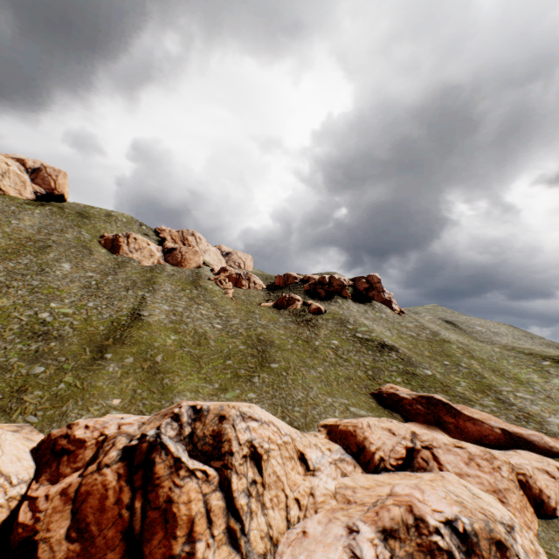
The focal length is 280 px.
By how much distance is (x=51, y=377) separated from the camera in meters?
29.5

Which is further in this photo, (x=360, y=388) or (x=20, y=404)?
(x=360, y=388)

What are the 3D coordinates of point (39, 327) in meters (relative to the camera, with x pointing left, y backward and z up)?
(32.14, -37.47, -6.50)

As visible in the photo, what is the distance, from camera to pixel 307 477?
69.2 ft

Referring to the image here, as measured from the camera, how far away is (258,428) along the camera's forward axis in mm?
20516

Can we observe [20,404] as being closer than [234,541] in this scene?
No

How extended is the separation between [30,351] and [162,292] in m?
23.4

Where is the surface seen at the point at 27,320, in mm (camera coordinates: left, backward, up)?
(34682, -38469, -5590)

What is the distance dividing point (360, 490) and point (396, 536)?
18.0ft

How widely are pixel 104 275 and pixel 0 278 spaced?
48.3ft

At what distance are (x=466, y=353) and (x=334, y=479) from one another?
42.0 meters

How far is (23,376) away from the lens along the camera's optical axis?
95.7ft

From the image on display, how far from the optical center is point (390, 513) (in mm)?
16016

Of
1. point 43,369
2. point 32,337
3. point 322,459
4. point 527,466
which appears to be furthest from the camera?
point 32,337

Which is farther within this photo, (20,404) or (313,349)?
(313,349)

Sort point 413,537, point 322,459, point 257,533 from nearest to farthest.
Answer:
point 413,537, point 257,533, point 322,459

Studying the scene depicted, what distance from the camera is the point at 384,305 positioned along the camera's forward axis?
70.2 meters

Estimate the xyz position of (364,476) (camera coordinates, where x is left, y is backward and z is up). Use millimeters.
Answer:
(-6760, -22188, -15635)

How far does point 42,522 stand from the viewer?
587 inches

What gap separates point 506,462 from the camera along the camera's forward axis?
2417 cm

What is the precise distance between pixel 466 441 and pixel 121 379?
123 feet

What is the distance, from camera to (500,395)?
1490 inches

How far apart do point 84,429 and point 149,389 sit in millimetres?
10946
